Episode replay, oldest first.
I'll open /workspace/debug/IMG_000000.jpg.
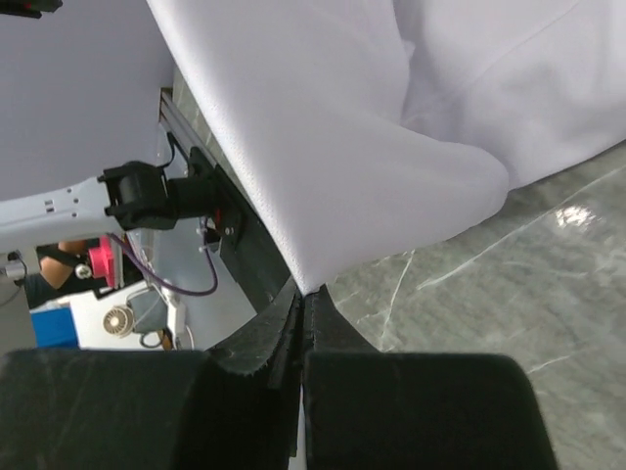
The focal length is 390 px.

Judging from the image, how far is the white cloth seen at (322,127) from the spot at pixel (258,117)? 24 mm
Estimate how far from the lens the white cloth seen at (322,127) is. 137 mm
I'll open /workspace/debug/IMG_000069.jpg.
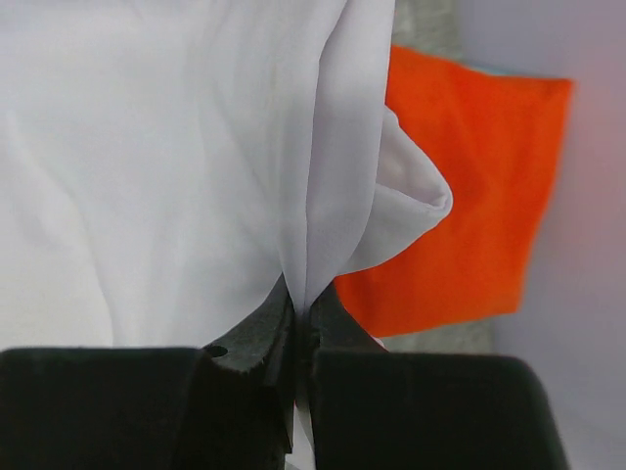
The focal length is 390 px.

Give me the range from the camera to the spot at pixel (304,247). 128 mm
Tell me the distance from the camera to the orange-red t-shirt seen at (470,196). 289 mm
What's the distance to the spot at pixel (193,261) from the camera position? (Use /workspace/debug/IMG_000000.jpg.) 747 mm
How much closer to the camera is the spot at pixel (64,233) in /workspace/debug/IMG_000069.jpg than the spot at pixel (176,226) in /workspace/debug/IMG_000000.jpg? 588 mm
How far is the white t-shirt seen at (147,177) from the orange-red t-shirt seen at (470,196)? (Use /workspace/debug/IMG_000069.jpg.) 223 mm
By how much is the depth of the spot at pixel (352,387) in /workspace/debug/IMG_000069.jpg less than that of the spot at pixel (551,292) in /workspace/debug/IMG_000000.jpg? 191 mm
